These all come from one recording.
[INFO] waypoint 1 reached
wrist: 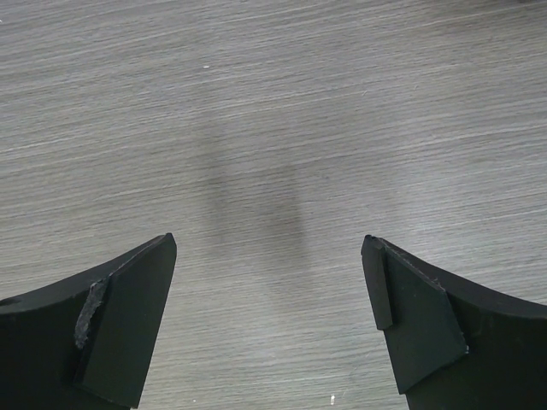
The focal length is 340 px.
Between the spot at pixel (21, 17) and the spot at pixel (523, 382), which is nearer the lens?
spot at pixel (523, 382)

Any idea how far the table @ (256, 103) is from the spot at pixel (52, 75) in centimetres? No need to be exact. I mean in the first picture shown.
17

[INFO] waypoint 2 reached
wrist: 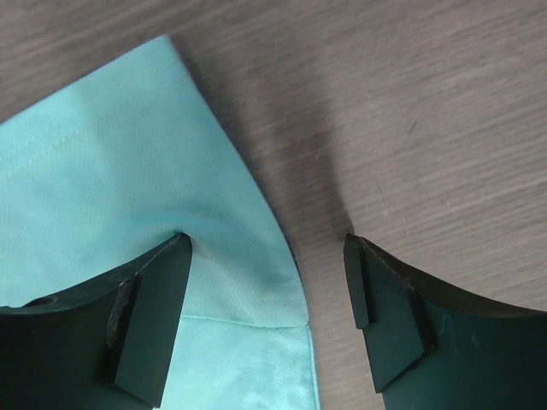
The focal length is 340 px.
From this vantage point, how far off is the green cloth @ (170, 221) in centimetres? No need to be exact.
15

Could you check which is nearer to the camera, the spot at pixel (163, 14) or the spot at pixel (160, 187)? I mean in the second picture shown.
spot at pixel (163, 14)

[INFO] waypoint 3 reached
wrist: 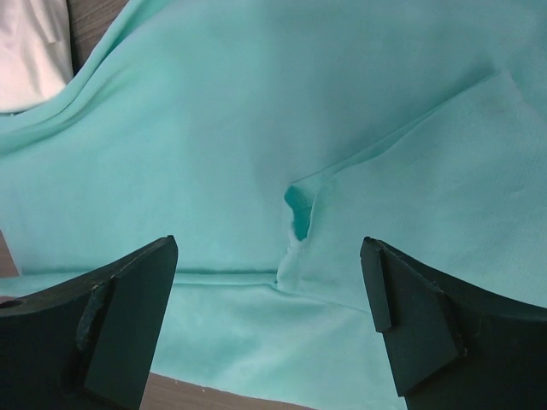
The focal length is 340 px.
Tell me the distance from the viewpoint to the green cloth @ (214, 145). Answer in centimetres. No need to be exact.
22

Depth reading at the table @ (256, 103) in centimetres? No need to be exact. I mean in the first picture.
26

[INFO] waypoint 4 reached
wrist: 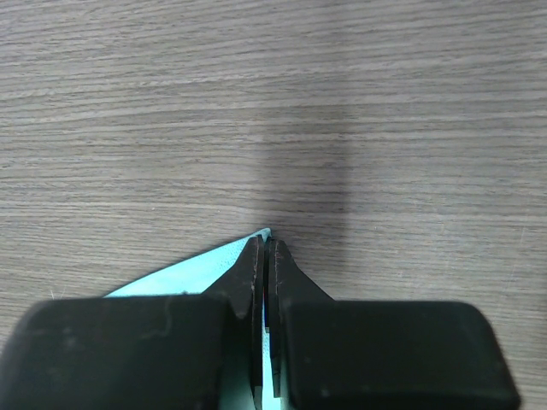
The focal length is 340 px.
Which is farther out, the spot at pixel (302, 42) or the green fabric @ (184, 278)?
green fabric @ (184, 278)

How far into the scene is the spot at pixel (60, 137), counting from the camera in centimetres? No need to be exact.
16

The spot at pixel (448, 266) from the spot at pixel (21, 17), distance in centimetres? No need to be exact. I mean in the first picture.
39

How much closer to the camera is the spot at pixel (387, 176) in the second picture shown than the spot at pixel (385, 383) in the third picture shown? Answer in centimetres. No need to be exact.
8

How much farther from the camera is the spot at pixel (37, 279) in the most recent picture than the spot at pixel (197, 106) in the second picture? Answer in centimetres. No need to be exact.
5

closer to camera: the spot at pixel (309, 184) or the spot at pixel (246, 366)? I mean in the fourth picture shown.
spot at pixel (246, 366)

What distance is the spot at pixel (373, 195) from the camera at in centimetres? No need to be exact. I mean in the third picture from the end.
15

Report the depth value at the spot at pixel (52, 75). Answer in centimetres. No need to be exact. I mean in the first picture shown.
27

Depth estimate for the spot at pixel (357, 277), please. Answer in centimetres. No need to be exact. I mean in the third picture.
21

